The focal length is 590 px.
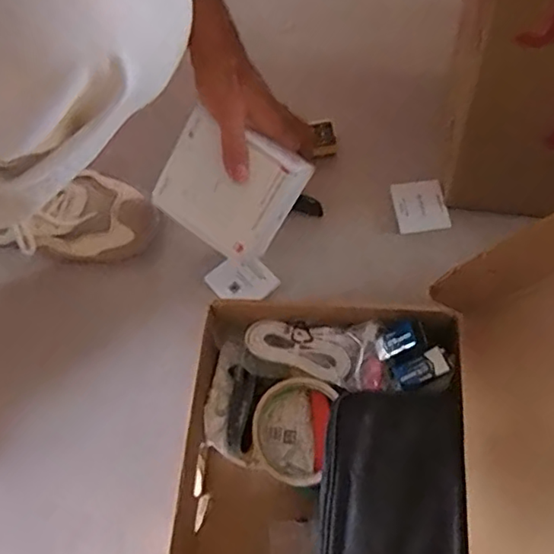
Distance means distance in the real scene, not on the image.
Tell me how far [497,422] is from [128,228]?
1.321 feet

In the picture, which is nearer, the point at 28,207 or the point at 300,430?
the point at 28,207

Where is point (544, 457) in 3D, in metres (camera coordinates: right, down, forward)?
(0.185, 0.125, 0.398)

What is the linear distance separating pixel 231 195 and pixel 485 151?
250 millimetres

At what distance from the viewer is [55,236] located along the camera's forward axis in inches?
24.47

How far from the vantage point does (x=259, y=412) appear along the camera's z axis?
534mm

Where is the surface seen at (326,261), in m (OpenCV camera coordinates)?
(0.058, -0.018, 0.688)

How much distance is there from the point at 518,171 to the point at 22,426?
0.56 metres

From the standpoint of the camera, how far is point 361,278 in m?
0.68

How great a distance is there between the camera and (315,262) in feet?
2.27

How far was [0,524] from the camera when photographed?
0.55 m

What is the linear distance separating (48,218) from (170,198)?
13.4 cm

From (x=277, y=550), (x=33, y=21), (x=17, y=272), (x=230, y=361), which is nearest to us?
(x=33, y=21)

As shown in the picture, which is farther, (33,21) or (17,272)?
(17,272)

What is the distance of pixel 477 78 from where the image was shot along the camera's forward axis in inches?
19.83

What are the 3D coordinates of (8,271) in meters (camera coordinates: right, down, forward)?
(-0.278, -0.006, 0.635)

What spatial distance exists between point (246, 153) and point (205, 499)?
1.015ft

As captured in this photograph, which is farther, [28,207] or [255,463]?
[255,463]

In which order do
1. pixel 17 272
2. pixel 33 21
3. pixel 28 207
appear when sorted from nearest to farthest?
1. pixel 33 21
2. pixel 28 207
3. pixel 17 272

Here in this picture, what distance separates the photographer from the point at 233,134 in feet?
1.72

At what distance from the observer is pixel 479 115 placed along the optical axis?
53.7cm

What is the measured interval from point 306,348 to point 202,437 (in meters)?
0.12

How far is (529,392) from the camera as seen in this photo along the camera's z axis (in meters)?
0.42
